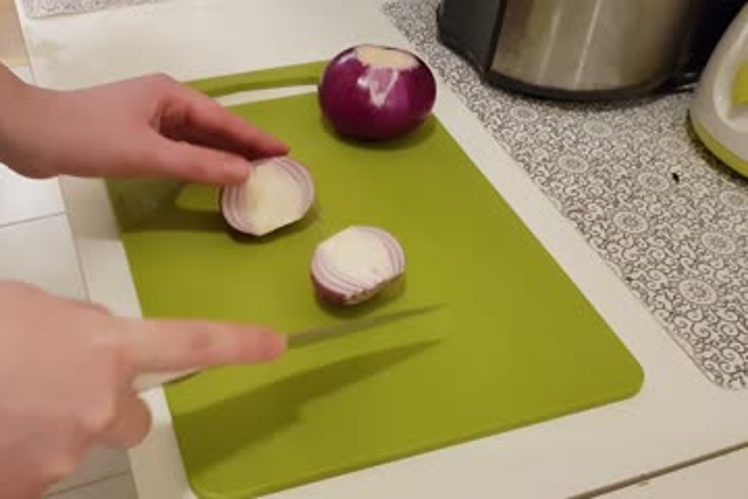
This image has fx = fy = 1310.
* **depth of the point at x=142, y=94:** 81.3 cm
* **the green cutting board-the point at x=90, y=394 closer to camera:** the point at x=90, y=394
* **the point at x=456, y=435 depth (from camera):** 71.4 cm
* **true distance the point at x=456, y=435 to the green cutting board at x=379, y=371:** 5.9 cm
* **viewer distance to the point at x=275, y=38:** 101.3 cm
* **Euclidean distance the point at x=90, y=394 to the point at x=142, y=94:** 27.2 cm
